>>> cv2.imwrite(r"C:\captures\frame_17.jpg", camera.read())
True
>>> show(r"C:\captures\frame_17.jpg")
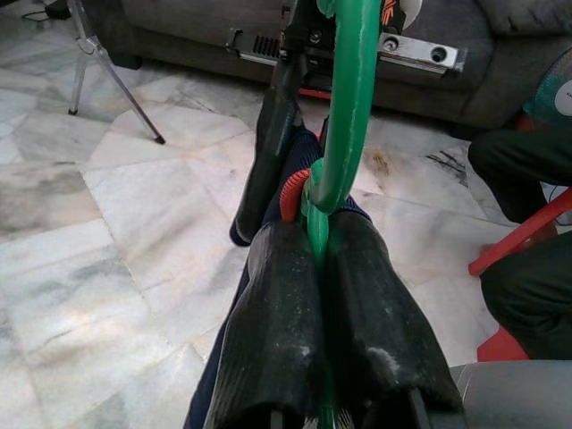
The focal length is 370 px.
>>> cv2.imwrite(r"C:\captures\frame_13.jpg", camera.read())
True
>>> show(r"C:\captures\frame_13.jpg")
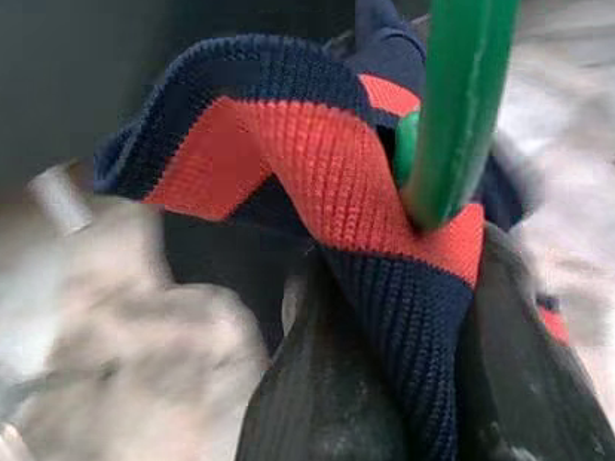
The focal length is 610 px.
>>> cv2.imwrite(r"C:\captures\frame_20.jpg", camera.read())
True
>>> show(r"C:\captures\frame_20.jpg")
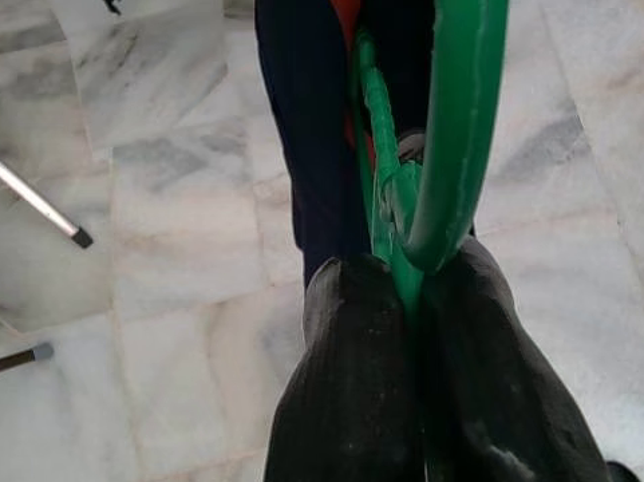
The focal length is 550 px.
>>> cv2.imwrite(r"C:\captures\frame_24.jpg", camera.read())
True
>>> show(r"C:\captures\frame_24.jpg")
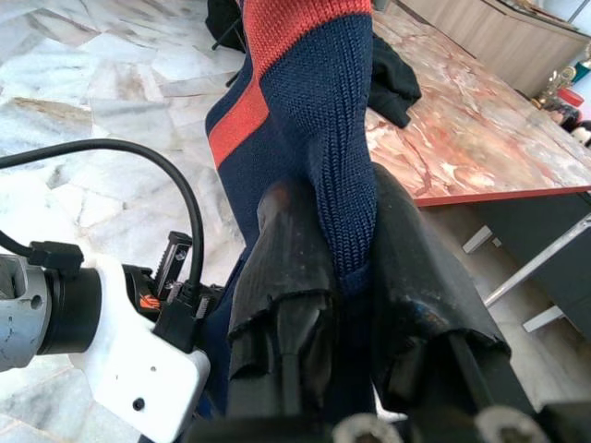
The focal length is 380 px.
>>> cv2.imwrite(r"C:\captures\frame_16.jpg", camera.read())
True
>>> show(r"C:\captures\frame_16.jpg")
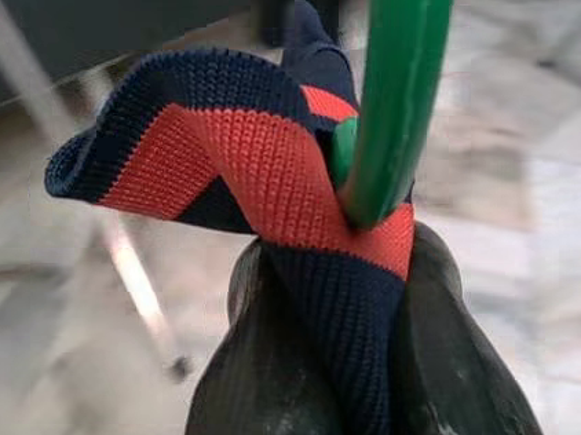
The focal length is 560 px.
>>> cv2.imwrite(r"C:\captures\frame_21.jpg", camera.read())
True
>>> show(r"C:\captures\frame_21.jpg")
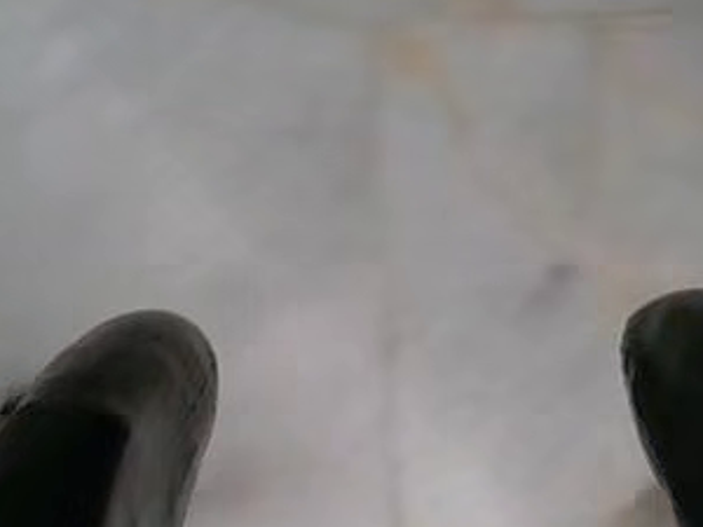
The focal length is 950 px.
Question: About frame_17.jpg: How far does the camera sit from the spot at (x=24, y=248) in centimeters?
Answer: 100.0 centimeters.

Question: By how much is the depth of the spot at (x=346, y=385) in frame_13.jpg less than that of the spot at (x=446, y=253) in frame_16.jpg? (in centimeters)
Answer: 2.1 centimeters.

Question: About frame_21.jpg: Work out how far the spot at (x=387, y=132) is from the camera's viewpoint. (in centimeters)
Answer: 66.5 centimeters.

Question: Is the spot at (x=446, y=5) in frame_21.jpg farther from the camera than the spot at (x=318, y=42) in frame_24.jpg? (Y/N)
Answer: Y.

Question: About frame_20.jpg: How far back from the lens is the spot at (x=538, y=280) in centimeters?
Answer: 86.3 centimeters.

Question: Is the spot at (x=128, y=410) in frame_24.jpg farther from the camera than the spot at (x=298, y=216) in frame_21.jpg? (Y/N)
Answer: N.

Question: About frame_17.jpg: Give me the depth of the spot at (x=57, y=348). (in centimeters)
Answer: 84.5 centimeters.

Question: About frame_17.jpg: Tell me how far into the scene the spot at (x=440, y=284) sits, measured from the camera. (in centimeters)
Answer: 111.3 centimeters.

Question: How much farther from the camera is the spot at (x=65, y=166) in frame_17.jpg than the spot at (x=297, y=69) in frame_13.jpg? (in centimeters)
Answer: 116.0 centimeters.

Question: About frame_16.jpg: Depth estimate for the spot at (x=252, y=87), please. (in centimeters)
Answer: 6.4 centimeters.

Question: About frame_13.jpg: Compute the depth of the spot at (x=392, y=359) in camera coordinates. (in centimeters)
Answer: 5.8 centimeters.

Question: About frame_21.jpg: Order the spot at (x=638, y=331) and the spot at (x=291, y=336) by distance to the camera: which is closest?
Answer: The spot at (x=638, y=331).

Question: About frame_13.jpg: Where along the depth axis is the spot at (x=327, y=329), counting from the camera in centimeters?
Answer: 6.2 centimeters.

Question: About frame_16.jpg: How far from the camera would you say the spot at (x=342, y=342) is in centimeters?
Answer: 5.8 centimeters.

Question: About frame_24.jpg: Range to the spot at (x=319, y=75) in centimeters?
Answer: 6.6 centimeters.

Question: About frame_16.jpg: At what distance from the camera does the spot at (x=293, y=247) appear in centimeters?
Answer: 6.1 centimeters.

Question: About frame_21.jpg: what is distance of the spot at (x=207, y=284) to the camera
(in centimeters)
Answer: 64.9 centimeters.

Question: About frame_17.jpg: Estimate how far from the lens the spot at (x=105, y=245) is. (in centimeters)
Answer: 103.4 centimeters.

